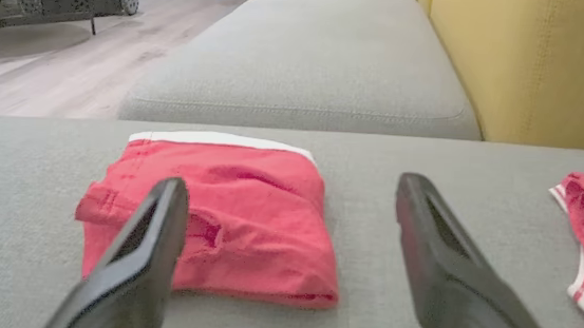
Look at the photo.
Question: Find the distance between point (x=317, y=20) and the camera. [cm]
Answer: 115.9 cm

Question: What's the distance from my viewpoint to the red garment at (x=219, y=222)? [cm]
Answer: 30.5 cm

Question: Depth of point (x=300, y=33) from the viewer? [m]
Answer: 1.043 m

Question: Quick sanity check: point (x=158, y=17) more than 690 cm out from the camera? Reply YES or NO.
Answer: NO

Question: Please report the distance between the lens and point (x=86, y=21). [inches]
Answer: 117.5 in

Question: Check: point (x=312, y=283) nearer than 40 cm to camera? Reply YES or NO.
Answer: YES

